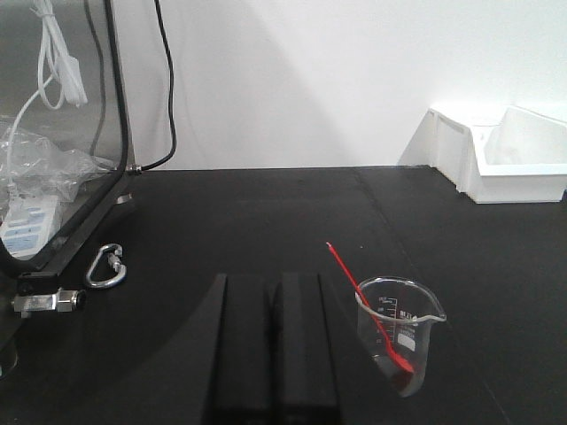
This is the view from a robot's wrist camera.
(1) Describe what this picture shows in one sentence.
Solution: A black tabletop holds a clear beaker with a red stirrer-like utensil in it, a metal clip near a dark frame on the left, and white trays at the back right, with dark gripper fingers in the foreground.
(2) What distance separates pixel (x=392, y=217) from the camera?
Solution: Around 62.8 cm.
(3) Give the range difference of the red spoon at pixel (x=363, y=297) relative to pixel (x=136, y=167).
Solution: Around -34.4 cm.
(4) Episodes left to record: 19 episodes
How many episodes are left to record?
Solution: There are 19 episodes left to record.
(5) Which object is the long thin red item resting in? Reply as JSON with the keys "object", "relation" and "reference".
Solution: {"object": "long thin red item", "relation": "in", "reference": "clear beaker"}
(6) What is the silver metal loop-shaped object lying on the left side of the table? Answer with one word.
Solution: Carabiner
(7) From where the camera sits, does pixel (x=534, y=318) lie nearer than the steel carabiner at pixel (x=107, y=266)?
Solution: Yes.
